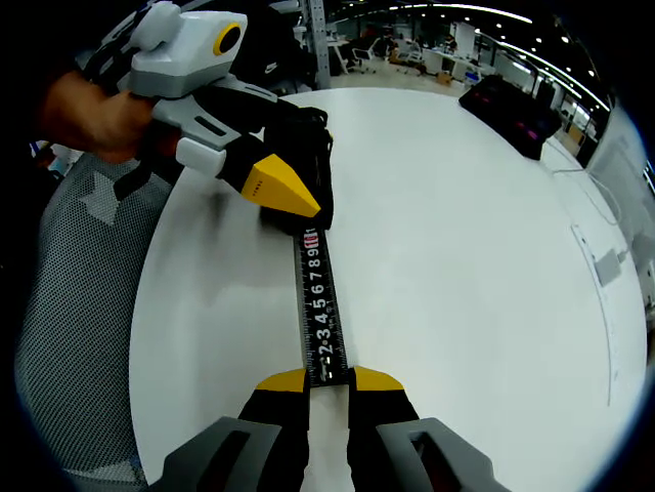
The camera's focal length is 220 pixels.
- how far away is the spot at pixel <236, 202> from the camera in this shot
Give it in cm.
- Approximately 21.1 centimeters.
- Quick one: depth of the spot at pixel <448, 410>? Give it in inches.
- Approximately 4.0 inches.
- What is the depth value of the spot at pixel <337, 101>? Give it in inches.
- Approximately 12.9 inches.
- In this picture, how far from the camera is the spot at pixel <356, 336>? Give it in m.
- Approximately 0.133 meters.
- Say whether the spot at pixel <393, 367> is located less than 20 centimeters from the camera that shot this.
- Yes.
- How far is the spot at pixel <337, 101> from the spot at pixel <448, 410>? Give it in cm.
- Approximately 46.0 centimeters.
